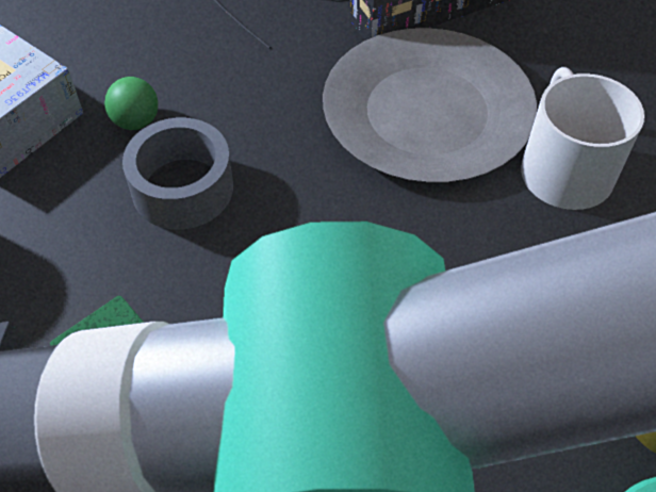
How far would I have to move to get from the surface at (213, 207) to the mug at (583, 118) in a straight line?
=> 0.370 meters
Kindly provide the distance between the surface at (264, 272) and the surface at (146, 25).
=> 0.729 meters
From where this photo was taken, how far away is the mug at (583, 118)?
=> 0.817 meters
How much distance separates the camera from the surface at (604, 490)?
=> 0.645 meters
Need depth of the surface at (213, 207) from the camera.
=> 0.777 meters
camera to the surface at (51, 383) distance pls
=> 0.308 meters
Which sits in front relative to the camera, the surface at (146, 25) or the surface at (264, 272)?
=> the surface at (264, 272)
